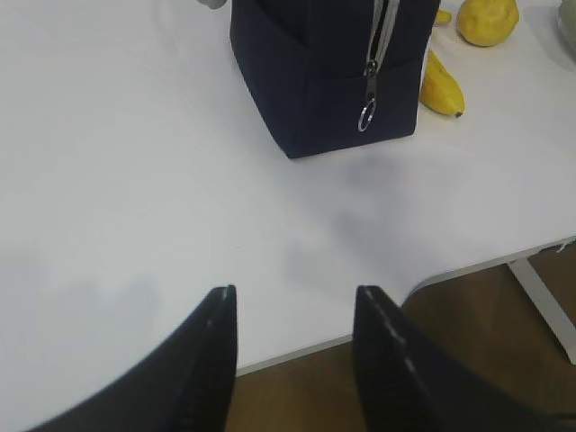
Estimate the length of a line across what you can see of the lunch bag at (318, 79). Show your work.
Real size ≈ 18.1 cm
Opposite edges: (245, 79), (419, 79)
Size in the image = 419 − 245 = 174 px
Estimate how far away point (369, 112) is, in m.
0.411
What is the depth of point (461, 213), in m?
0.405
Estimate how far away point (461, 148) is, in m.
0.459
